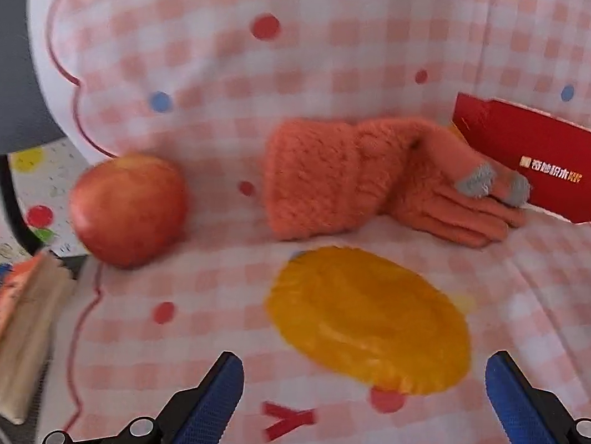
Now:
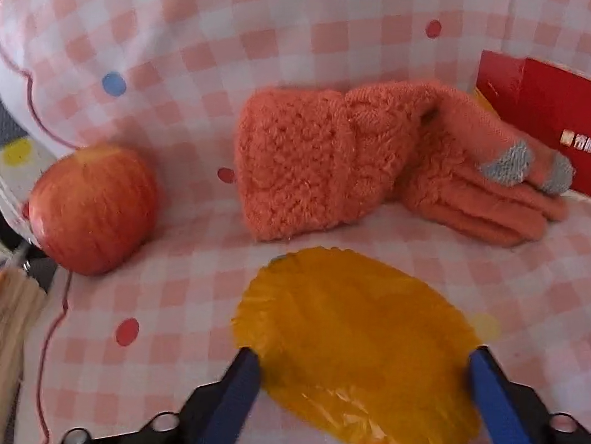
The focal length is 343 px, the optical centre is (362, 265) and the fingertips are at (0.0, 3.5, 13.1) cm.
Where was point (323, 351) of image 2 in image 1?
[343, 316]
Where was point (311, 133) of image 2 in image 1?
[328, 155]
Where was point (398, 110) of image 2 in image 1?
[393, 140]
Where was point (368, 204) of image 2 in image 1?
[366, 214]
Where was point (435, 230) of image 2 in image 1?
[419, 235]
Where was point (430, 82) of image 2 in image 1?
[417, 118]
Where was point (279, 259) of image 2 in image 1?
[301, 254]
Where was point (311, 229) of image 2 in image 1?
[323, 232]
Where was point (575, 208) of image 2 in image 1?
[533, 217]
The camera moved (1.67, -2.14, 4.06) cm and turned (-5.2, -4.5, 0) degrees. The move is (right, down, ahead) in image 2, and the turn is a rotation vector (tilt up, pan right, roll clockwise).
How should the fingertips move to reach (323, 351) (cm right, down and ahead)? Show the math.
In image 1: (343, 316)
Lens distortion: small
Without the rotation = (343, 316) rotated by (5.2, 4.5, 0) degrees = (370, 284)
Disparity in y = 284 − 351 = -67 px
Pixels from centre = 284 − 265 = 19 px
Depth = (focal length × move down − pixels from centre × move ahead) / disparity = (343 × (-2.14) − 19 × 4.06) / (-67) = (-734.02 − 77.14) / (-67) = -811.16 / (-67) = 12.1 cm
Right of the camera = (x − centre x) × depth / focal length = (323 − 362) × 12.1 / 343 = -1.4 cm
Down from the camera = (y − centre y) × depth / focal length = (351 − 265) × 12.1 / 343 = 3.0 cm
From the fingertips = (right, down, depth) − fingertips = (-1.4, 3.0, 12.1) − (0.0, 3.5, 13.1) = (-1.4, -0.5, -1.0) cm
Between the fingers? yes
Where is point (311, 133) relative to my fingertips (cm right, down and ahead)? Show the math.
In image 1: (328, 155)
Lens distortion: small
Without the rotation = (328, 155) rotated by (5.2, 4.5, 0) degrees = (354, 120)
Disparity in x = 354 − 311 = 43 px
Pixels from centre = 354 − 362 = -8 px
Depth = (focal length × move right − pixels from centre × move ahead) / disparity = (343 × 1.67 − (-8) × 4.06) / 43 = (572.81 − (-32.48)) / 43 = 605.29 / 43 = 14.1 cm
Right of the camera ≈ -2.2 cm
Down from the camera ≈ -5.7 cm
From the fingertips = (right, down, depth) − fingertips = (-2.2, -5.7, 14.1) − (0.0, 3.5, 13.1) = (-2.2, -9.2, 1.0) cm
Between the fingers? no
